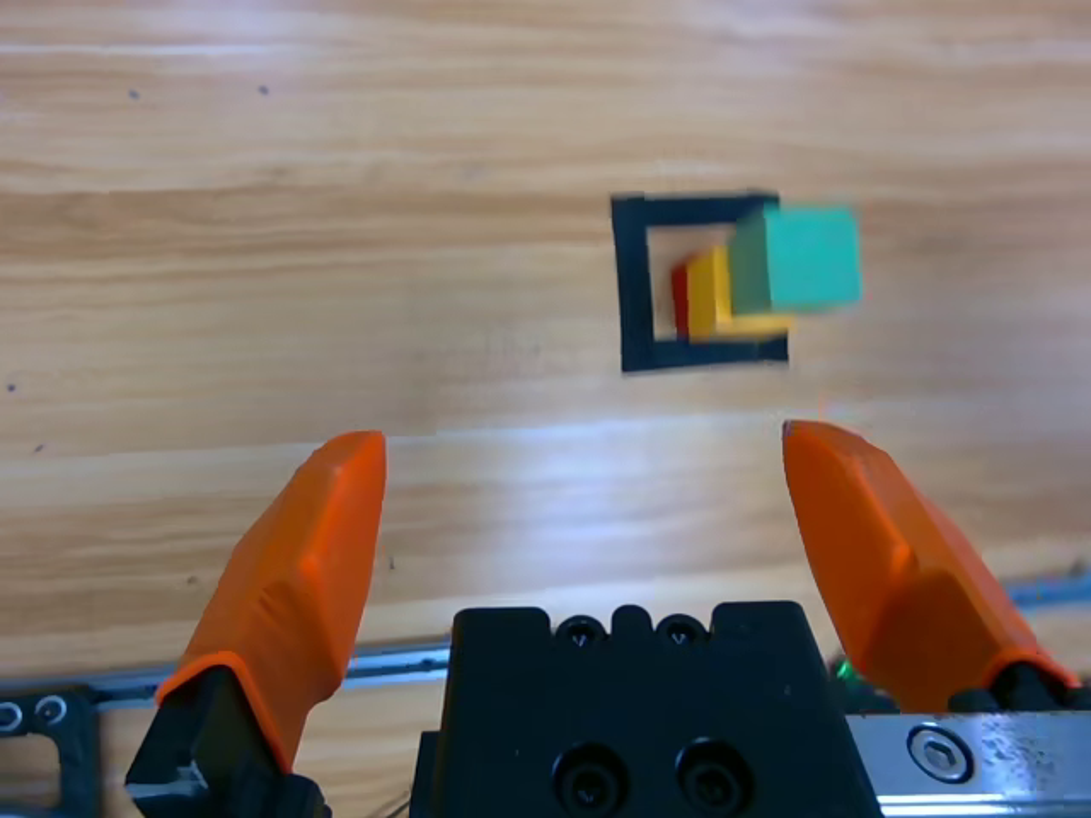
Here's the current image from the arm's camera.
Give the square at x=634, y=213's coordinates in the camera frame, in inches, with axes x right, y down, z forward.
(2.1, -4.5, 15.2)
